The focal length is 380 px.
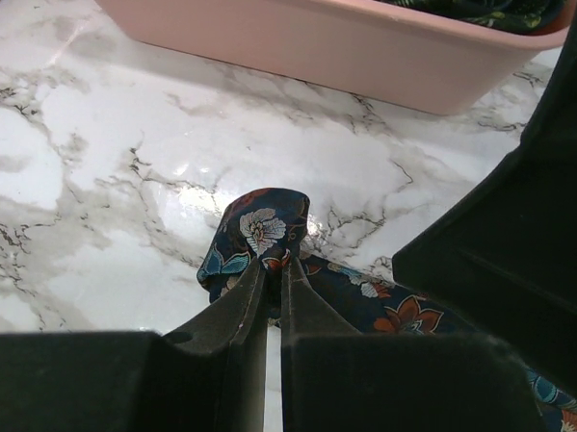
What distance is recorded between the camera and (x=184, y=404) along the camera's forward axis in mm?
41

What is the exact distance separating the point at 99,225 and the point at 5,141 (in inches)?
3.08

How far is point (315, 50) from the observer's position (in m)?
0.17

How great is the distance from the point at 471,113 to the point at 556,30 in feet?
0.27

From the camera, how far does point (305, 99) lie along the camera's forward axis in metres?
0.22

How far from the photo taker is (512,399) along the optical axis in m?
0.03

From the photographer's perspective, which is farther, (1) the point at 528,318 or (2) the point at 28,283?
(2) the point at 28,283

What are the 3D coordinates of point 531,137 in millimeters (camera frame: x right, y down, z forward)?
(54, -18, 82)

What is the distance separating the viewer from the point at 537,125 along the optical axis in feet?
0.26

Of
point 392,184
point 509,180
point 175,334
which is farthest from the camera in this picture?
point 392,184

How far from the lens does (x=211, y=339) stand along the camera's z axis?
7.3 centimetres

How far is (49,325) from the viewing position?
0.20 m

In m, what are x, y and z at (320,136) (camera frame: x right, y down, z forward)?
(0.018, -0.045, 0.214)

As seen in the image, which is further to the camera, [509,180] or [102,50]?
[102,50]

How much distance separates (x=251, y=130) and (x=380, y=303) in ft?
0.39

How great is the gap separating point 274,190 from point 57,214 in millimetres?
140

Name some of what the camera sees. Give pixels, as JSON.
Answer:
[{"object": "tie", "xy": [264, 226]}]

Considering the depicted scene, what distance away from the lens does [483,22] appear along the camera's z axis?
131mm
